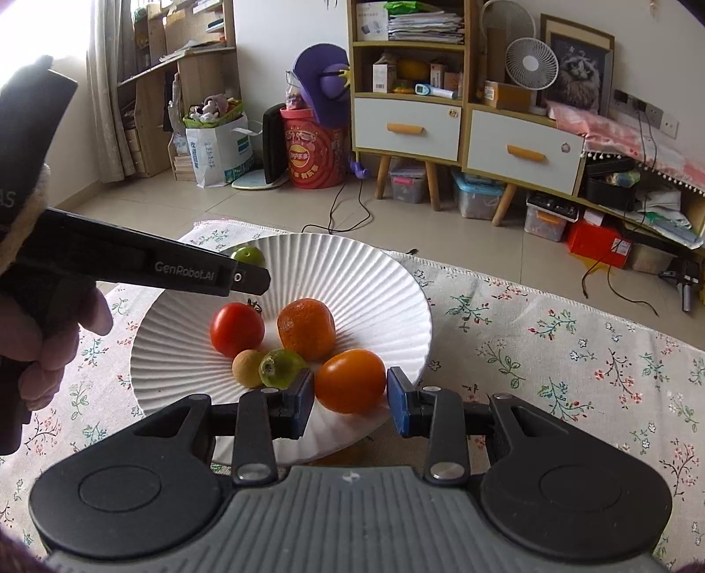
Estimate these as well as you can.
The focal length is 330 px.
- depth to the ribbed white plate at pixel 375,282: 10 in
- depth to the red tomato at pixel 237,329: 8 in
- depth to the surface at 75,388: 8 in
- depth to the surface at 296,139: 46 in
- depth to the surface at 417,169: 42 in
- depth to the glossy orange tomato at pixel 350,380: 5 in
